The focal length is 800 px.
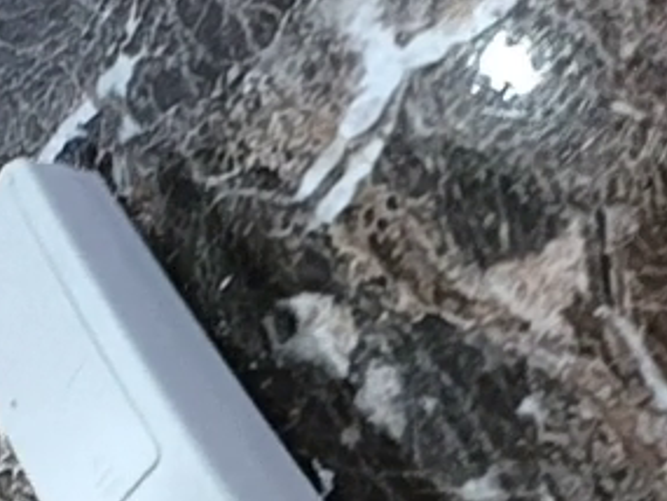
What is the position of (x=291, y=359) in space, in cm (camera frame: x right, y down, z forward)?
(-0.7, 1.7, 12.4)

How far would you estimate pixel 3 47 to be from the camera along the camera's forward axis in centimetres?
17.2

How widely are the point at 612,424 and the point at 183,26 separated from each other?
0.10m

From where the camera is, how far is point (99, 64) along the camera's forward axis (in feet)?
0.50

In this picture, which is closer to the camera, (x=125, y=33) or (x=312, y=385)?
(x=312, y=385)

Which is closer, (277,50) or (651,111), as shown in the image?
(651,111)

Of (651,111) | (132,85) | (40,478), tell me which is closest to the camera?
(651,111)

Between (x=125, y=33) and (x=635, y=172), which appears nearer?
(x=635, y=172)

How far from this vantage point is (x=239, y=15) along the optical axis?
13.5 cm

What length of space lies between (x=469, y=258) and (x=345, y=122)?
2.9 cm

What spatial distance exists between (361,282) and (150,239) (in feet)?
0.14

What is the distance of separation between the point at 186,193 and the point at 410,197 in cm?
4.3

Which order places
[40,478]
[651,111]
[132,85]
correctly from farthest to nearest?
[132,85]
[40,478]
[651,111]

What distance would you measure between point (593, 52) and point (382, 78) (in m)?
0.03

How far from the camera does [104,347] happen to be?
0.375 ft

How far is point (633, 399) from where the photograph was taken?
97 millimetres

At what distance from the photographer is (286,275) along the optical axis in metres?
0.12

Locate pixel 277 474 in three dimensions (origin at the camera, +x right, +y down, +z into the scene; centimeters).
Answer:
(-0.8, 3.2, 11.0)

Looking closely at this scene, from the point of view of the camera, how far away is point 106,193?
0.14 m

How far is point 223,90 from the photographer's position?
0.14 m

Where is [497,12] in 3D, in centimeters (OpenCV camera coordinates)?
(2.4, -3.4, 11.1)

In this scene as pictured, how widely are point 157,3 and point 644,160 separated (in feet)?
0.31

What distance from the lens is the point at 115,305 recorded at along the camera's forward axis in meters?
0.12
